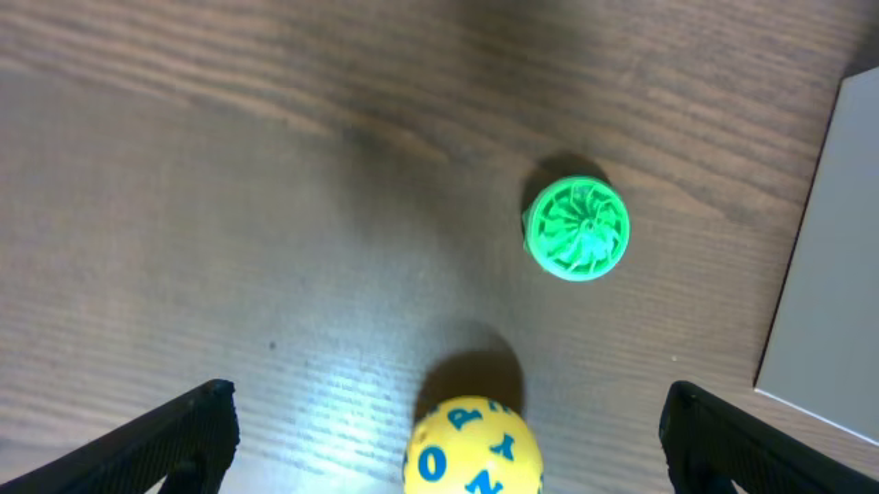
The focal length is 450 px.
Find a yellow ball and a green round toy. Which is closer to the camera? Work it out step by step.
Yellow ball: pixel (471, 452), depth ≈ 18.8 cm
Green round toy: pixel (574, 218), depth ≈ 22.1 cm
Compare the depths: 18.8 < 22.1
Closer to the camera: yellow ball
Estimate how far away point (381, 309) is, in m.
0.241
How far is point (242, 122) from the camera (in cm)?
23.5
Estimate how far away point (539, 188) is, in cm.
24.6
